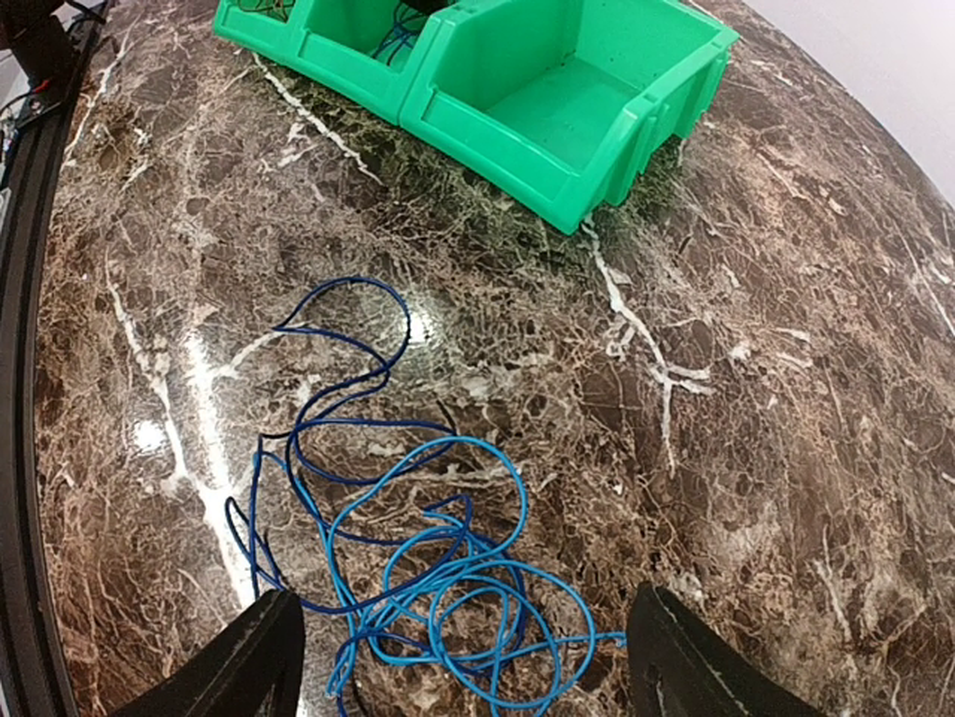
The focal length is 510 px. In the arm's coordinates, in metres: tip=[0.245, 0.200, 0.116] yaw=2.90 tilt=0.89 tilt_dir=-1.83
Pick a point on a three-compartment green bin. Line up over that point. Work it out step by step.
Three-compartment green bin: pixel (552, 96)
Spot straight below the gripper: (461, 604)
Error right in the image ≈ 0.063 m
Error up in the image ≈ 0.303 m
Image right, in the arm's axes = (cos(yaw), sin(yaw)) = (cos(2.90), sin(2.90)) = (-0.971, 0.239)
Image up, in the arm's axes = (-sin(yaw), cos(yaw)) = (-0.239, -0.971)
Move = error right × image right + error up × image up = 0.063 × (-0.971, 0.239) + 0.303 × (-0.239, -0.971) = (-0.134, -0.279) m
Target = tip + move = (0.245, 0.200) + (-0.134, -0.279) = (0.111, -0.079) m
Distance to move = √((-0.134)² + (-0.279)²) = 0.310 m
Lined up to begin with (within 0.02 m)? 0.310 ≥ 0.02, so no
